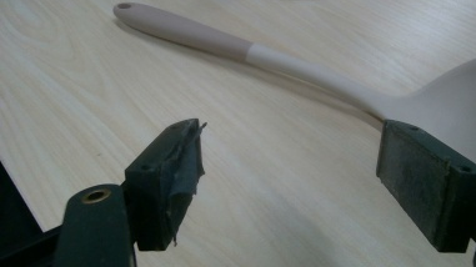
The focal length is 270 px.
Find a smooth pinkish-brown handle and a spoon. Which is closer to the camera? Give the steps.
Smooth pinkish-brown handle: pixel (163, 24), depth: about 21.5 cm
Spoon: pixel (470, 107), depth: about 17.5 cm
Compare the depths: 17.5 < 21.5
Closer to the camera: spoon
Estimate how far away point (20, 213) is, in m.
0.137
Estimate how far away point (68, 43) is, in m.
0.212
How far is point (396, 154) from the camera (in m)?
0.089
